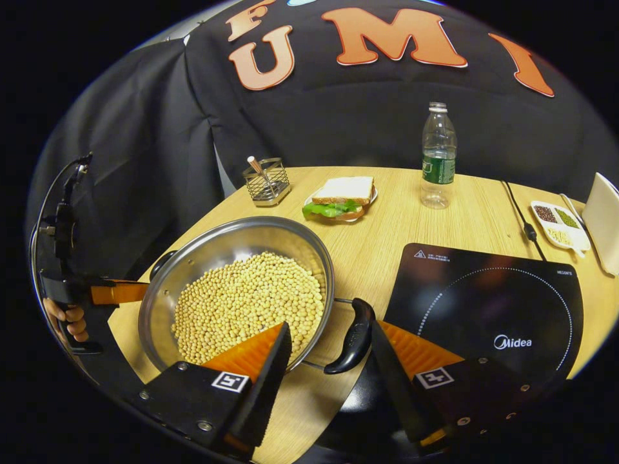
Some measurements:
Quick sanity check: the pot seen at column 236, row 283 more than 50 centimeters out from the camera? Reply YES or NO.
NO
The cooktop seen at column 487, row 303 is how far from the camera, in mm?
136
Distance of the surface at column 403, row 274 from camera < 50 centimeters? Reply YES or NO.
YES
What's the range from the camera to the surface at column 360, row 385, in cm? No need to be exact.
12
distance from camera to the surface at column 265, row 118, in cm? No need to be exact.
65
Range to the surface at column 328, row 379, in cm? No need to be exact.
16
